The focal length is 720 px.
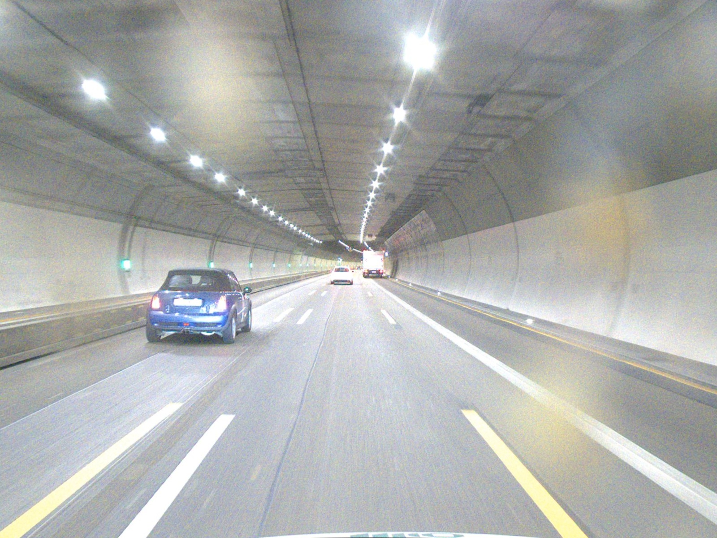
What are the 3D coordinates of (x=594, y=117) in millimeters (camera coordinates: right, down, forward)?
(4906, -2996, 14944)

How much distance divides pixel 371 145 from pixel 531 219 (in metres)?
5.63

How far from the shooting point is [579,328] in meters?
16.9

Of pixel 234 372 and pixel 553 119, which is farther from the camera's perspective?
pixel 553 119

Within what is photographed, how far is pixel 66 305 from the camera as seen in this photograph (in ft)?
79.9

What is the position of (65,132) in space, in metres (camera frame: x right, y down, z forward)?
(-7.80, -3.45, 19.35)

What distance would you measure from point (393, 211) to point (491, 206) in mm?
22369

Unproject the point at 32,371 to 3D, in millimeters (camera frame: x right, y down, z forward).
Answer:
(-4608, 1383, 10320)

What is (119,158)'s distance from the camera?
23.9 metres

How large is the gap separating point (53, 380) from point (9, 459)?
410 cm

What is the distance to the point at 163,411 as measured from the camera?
7.52 meters

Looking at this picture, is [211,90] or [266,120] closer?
[211,90]

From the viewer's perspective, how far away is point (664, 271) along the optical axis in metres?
13.6

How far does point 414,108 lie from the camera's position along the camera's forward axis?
664 inches

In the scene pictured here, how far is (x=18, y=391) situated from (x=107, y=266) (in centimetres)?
2200

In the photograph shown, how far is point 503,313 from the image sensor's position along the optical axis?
22.7m

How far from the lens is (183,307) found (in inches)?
496

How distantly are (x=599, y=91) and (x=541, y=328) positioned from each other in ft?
20.4

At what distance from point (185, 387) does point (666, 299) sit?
9.05 meters

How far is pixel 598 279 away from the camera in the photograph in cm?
1719

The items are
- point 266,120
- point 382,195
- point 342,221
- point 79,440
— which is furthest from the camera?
point 342,221

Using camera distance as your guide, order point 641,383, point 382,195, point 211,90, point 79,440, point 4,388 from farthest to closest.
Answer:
point 382,195
point 211,90
point 641,383
point 4,388
point 79,440

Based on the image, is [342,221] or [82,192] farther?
[342,221]
